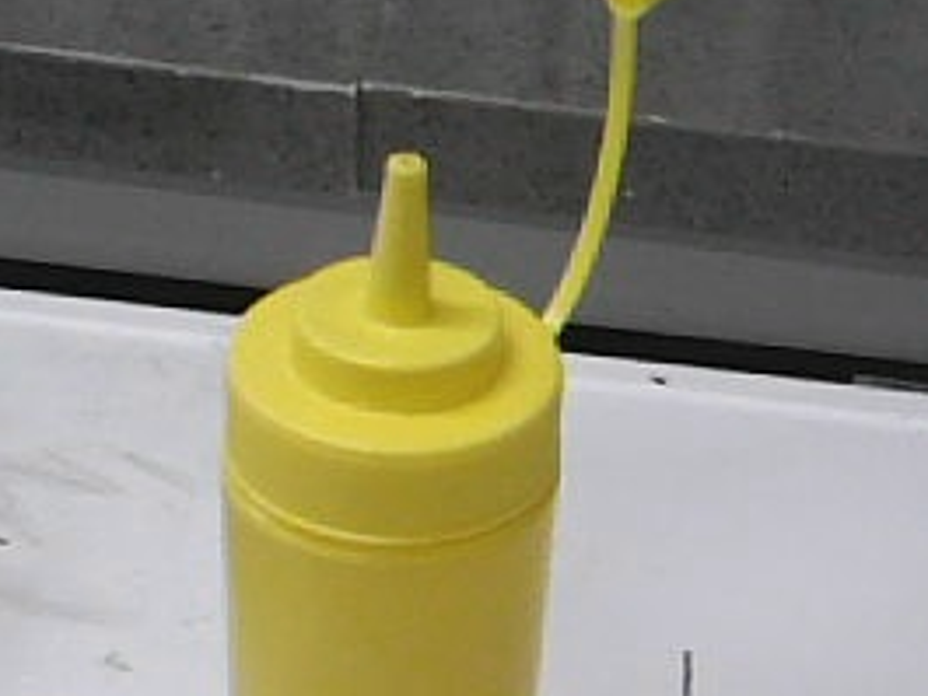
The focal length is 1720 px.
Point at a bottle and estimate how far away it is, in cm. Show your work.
Position in the image: (397, 389)
Edge pixels: (227, 432), (555, 489)
Size in the image = sqrt((555 - 227)^2 + (489 - 432)^2) = 333 px
Physical size ≈ 5.9 cm
Depth = focal length * physical size / size in the image = 1720 * 5.9 / 333 = 30.5 cm
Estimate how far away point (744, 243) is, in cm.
58.7
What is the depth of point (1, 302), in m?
0.599
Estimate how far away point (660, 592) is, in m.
0.510
